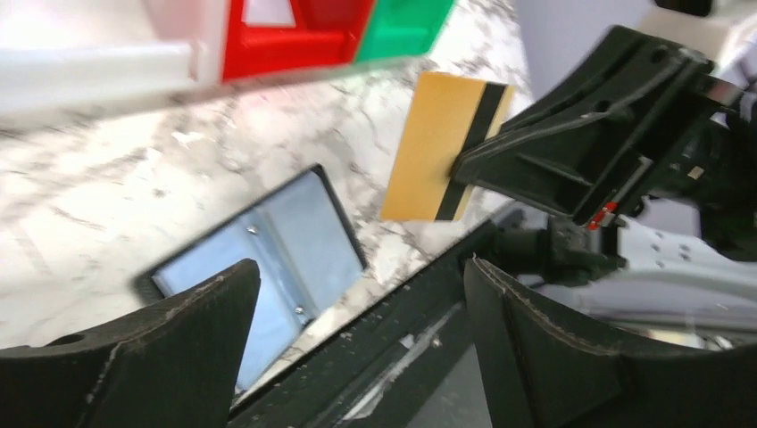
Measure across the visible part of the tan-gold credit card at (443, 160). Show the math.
True size ≈ 7.9 cm
Edges: (427, 220), (467, 78)
Size in the image = √((467 − 427)² + (220 − 78)²) = 148 px
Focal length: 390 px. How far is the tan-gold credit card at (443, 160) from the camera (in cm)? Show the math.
Distance from the camera = focal length × true size ÷ size in the image = 390 × 7.9 ÷ 148 = 20.8 cm
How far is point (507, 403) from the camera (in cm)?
10.4
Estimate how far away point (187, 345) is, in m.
0.09
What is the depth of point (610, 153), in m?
0.21
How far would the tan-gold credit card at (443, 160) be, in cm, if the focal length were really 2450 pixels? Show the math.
Distance from the camera = focal length × true size ÷ size in the image = 2450 × 7.9 ÷ 148 = 130.8 cm
